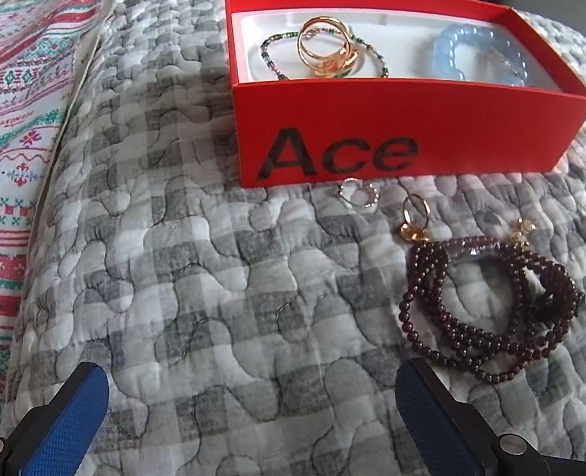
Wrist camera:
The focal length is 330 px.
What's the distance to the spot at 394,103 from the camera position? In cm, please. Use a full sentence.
The camera sees the spot at 394,103 at a depth of 14 cm.
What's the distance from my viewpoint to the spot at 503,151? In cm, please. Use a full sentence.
The spot at 503,151 has a depth from the camera of 17 cm.
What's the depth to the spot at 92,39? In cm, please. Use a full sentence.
From the lens, the spot at 92,39 is about 28 cm away.
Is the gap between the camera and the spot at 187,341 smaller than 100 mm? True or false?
false
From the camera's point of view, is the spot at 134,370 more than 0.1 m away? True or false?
true
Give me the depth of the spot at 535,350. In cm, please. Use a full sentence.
The range from the camera to the spot at 535,350 is 13 cm.
